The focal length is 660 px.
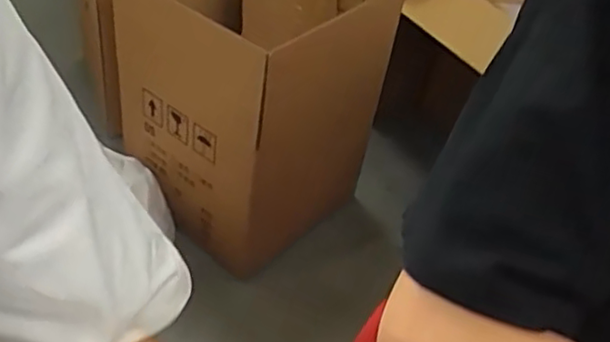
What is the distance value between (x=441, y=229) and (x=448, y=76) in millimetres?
1103

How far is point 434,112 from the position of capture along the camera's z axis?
1451 mm

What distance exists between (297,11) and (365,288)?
55.8 cm

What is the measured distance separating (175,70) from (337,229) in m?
0.517

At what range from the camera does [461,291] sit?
30.5cm

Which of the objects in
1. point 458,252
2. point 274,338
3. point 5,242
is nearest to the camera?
point 5,242

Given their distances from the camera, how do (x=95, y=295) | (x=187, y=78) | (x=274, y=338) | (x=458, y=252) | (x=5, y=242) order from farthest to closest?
1. (x=274, y=338)
2. (x=187, y=78)
3. (x=458, y=252)
4. (x=95, y=295)
5. (x=5, y=242)

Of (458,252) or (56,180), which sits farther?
(458,252)

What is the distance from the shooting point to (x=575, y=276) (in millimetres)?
286

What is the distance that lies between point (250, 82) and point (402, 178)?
2.220 feet

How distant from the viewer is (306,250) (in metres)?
1.366

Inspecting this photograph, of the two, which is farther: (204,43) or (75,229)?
(204,43)

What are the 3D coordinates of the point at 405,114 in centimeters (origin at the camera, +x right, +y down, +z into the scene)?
(22.6, -12.8, 151.3)

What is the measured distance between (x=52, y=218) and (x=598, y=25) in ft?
0.813

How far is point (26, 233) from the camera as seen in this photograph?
24.5cm

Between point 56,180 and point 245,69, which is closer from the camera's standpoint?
point 56,180

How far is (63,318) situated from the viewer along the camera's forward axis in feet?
0.912

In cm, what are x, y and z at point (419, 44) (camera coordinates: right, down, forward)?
(23.6, -26.3, 138.9)

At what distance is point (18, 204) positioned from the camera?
0.236 m

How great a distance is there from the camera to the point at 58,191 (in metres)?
0.245

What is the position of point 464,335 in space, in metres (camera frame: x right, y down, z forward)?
(0.069, 0.072, 0.299)

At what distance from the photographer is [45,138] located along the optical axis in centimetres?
24.2

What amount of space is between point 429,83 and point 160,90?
1.933ft
